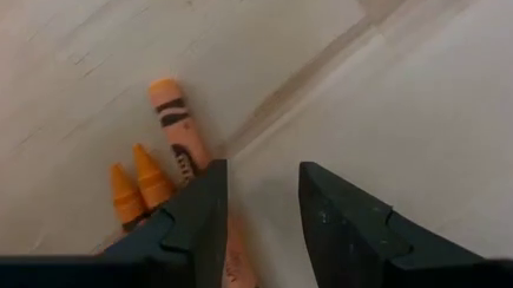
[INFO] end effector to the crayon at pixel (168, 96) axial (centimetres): 1.3
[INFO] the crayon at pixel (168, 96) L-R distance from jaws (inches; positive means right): -1.1
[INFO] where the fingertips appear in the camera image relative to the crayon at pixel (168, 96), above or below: below
